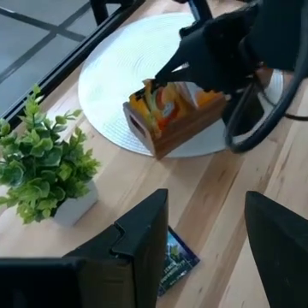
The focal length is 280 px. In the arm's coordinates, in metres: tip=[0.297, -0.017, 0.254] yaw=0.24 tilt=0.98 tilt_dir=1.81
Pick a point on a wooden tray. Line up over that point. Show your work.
Wooden tray: at (177, 123)
Going straight down, the gripper lands at: (194, 304)
Error right in the picture ≈ -0.023 m
Error up in the picture ≈ 0.221 m
Picture right, in the arm's axes = (cos(yaw), sin(yaw)) = (cos(0.24), sin(0.24)) = (0.971, 0.238)
Picture up, in the arm's axes = (-sin(yaw), cos(yaw)) = (-0.238, 0.971)
Move = error right * picture right + error up * picture up = -0.023 * (0.971, 0.238) + 0.221 * (-0.238, 0.971) = (-0.075, 0.209) m
Target = tip + move = (0.297, -0.017) + (-0.075, 0.209) = (0.222, 0.192) m
Distance to move = sqrt((-0.075)^2 + 0.209^2) = 0.222 m
Lined up to begin with (within 0.02 m)? 0.222 >= 0.02, so no
